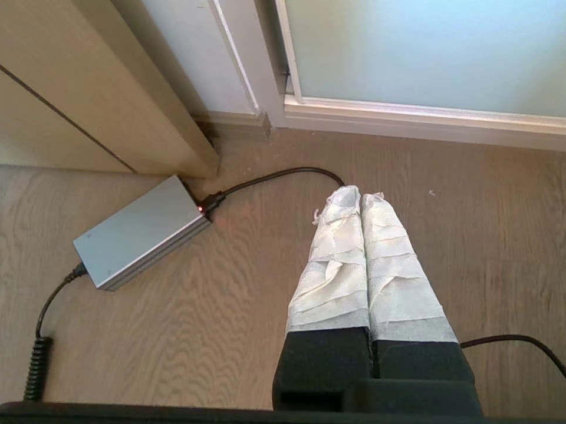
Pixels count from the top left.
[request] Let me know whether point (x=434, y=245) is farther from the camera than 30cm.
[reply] yes
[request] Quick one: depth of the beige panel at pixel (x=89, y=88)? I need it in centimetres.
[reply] approximately 48.2cm
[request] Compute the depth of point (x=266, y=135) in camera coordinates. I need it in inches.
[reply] approximately 30.0in
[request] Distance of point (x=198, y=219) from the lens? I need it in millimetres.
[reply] approximately 680mm
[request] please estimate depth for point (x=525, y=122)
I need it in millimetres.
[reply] approximately 644mm
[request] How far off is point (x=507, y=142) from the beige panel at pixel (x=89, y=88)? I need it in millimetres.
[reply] approximately 685mm
